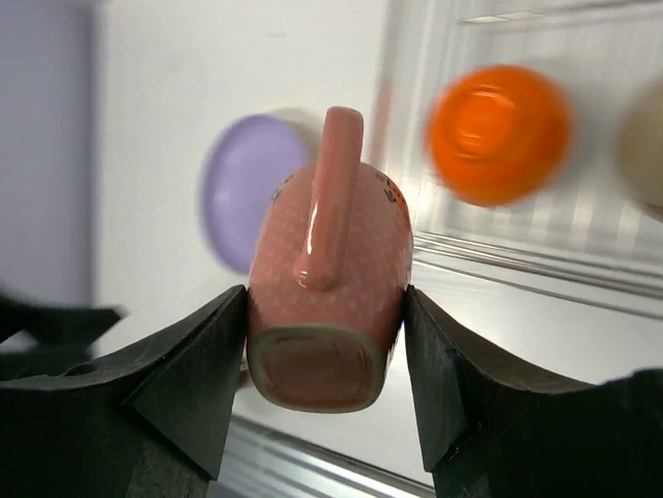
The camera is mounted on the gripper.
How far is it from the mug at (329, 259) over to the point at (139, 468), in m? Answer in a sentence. It comes to 0.069 meters.
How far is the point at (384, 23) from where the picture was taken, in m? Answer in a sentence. It's roughly 0.438 meters from the lens.
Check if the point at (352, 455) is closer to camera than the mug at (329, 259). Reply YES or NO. NO
